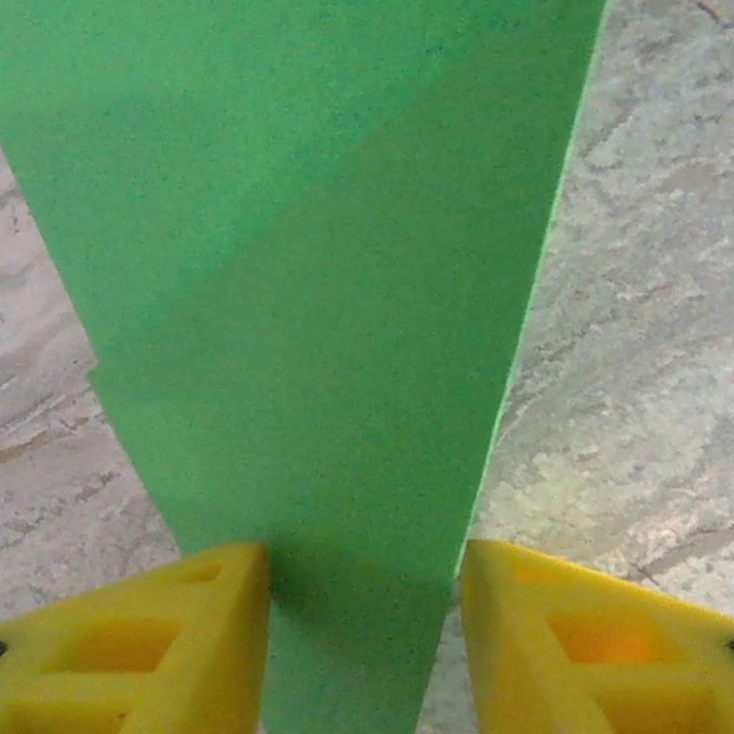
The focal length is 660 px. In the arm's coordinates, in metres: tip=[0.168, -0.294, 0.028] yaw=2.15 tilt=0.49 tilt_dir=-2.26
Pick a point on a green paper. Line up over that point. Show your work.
Green paper: at (287, 140)
Where the gripper would land: (374, 553)
Error right in the image ≈ -0.014 m
Error up in the image ≈ 0.065 m
Image right, in the arm's axes = (cos(yaw), sin(yaw)) = (cos(2.15), sin(2.15)) = (-0.547, 0.837)
Image up, in the arm's axes = (-sin(yaw), cos(yaw)) = (-0.837, -0.547)
Move = error right × image right + error up × image up = -0.014 × (-0.547, 0.837) + 0.065 × (-0.837, -0.547) = (-0.047, -0.047) m
Goal = tip + move = (0.168, -0.294) + (-0.047, -0.047) = (0.121, -0.341) m
Length of the move = √((-0.047)² + (-0.047)²) = 0.066 m
Lined up before the move (within 0.02 m)? 0.066 ≥ 0.02, so no
